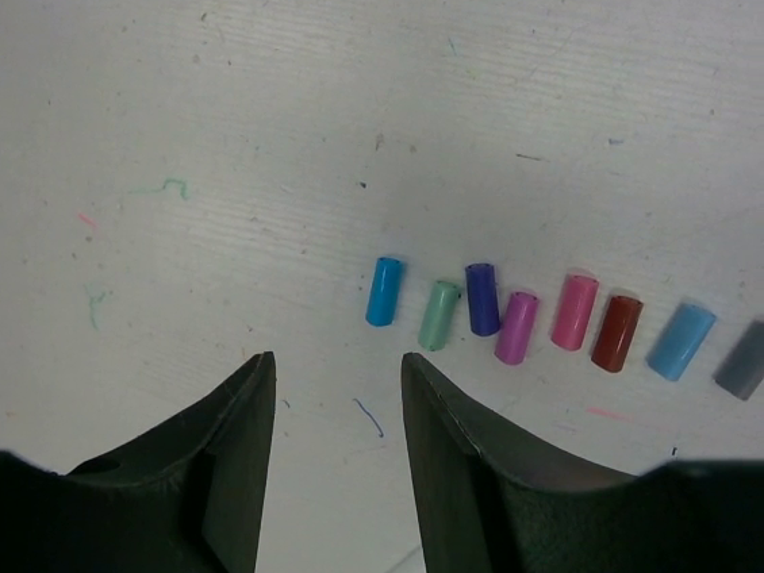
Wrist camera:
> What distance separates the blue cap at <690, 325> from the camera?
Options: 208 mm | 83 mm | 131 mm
208 mm
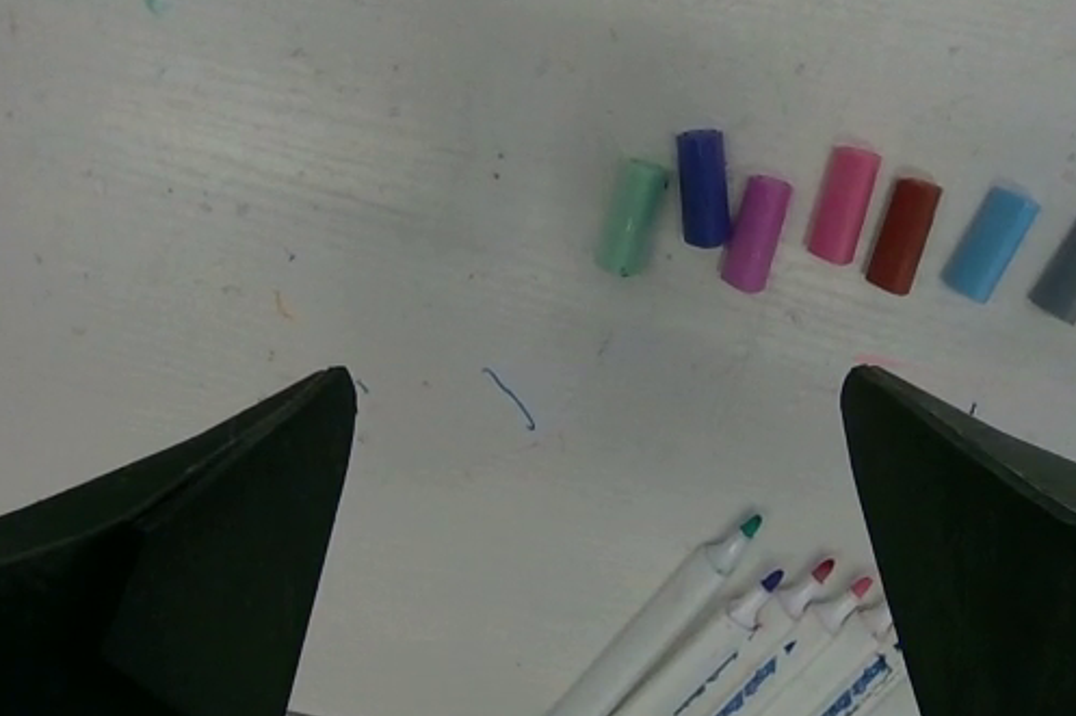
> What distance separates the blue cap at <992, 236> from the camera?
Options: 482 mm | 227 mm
227 mm
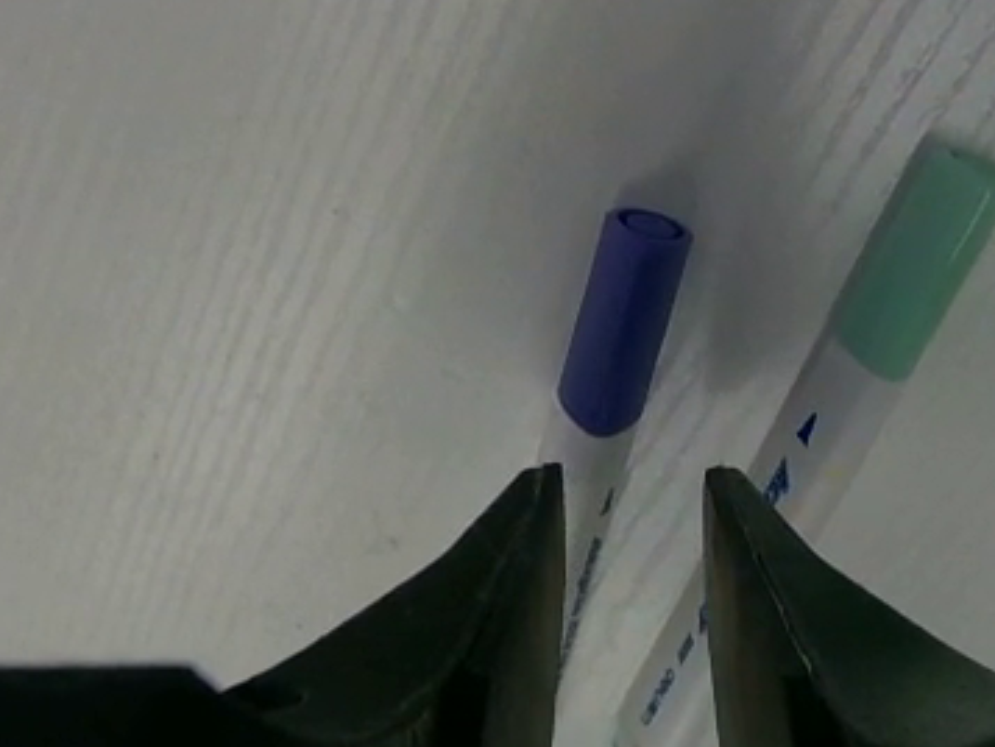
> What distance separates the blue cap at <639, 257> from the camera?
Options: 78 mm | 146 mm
146 mm
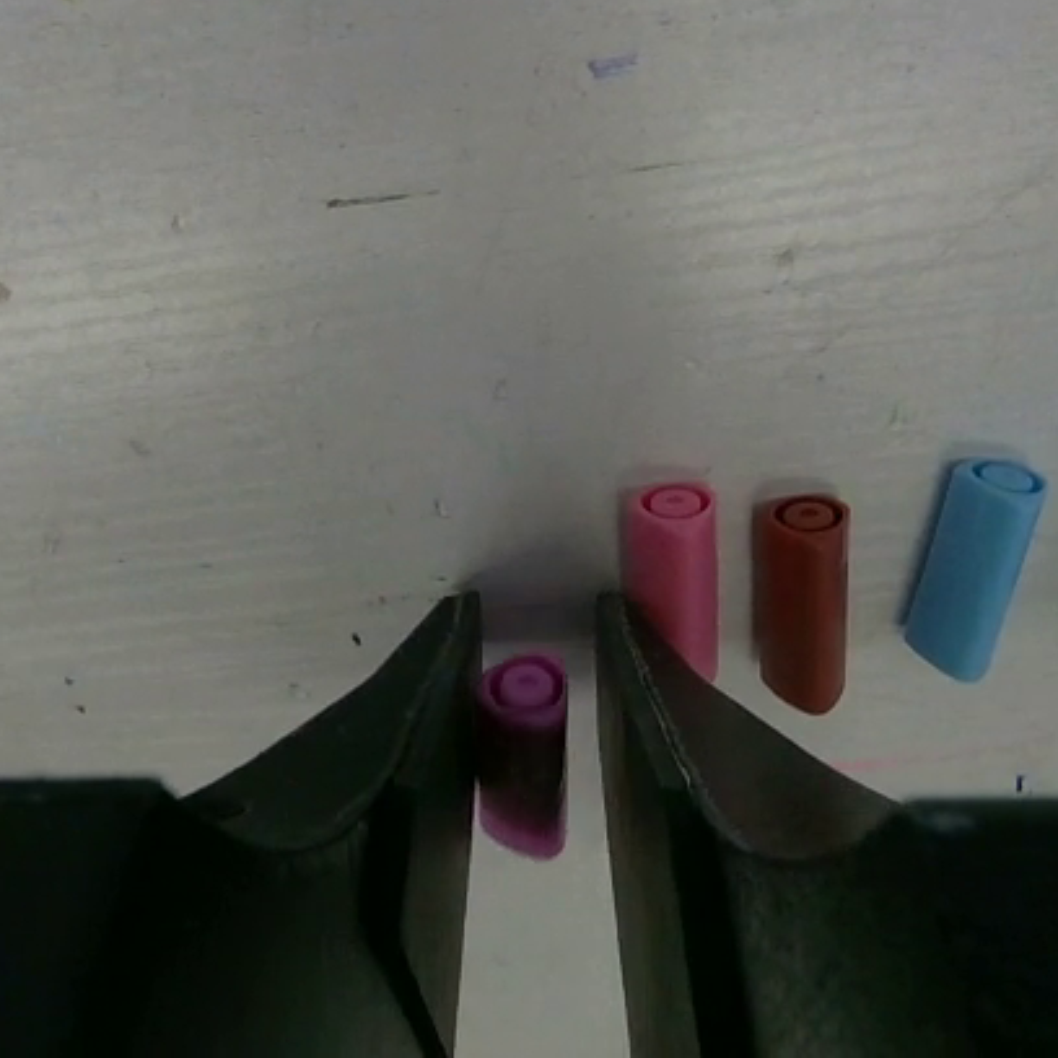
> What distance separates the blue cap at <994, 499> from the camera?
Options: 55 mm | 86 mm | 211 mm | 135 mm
135 mm
